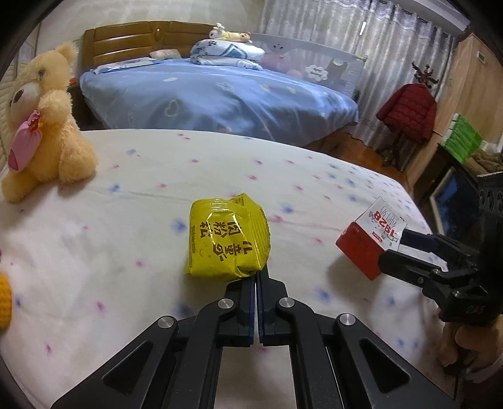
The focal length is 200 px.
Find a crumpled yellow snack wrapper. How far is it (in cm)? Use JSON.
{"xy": [228, 239], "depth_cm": 10.3}
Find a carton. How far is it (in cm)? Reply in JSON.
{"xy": [365, 249], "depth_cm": 13.6}
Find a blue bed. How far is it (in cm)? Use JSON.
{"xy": [214, 94], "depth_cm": 35.6}
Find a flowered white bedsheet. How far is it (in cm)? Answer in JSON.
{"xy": [151, 176], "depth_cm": 19.6}
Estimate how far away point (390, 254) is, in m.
0.113
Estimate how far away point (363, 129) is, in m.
2.019
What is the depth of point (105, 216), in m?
0.147
